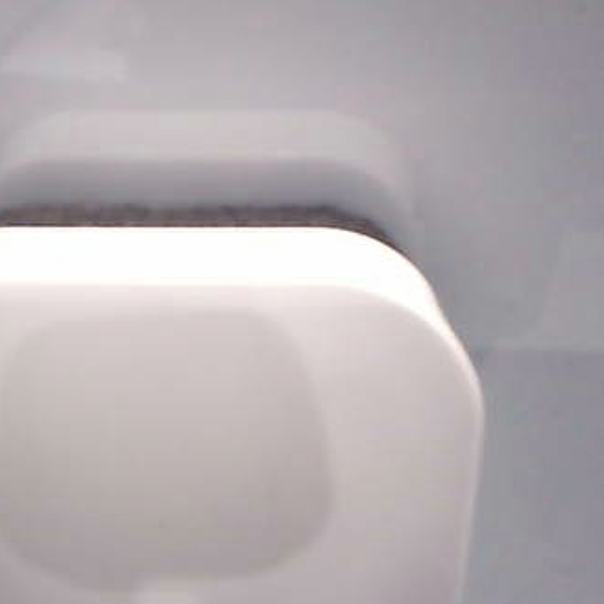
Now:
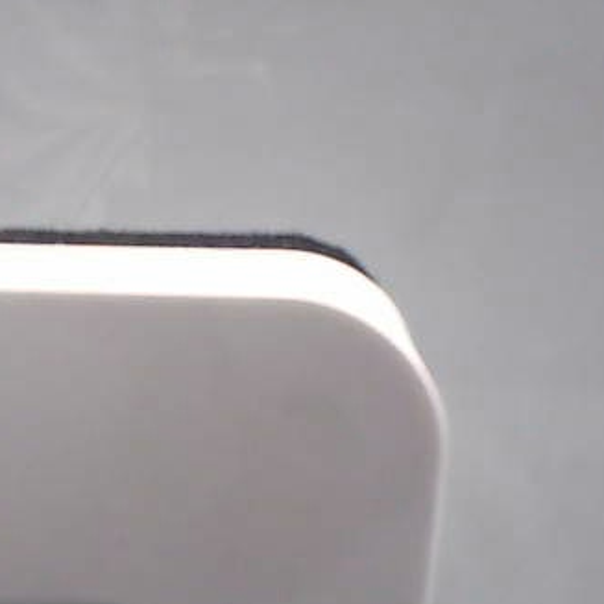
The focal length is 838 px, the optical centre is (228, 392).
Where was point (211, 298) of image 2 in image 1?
moved
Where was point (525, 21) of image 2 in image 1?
out of view
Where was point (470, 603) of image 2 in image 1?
out of view
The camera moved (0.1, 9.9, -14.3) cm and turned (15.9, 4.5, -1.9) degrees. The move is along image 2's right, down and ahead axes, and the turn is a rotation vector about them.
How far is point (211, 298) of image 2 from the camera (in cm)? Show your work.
Same point in image 1: it moved, so can't triangulate
Depth by eye ≈ 7.3 cm
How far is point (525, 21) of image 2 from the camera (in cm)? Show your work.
Same point in image 1: out of view, so can't triangulate
Depth by eye ≈ 23.1 cm
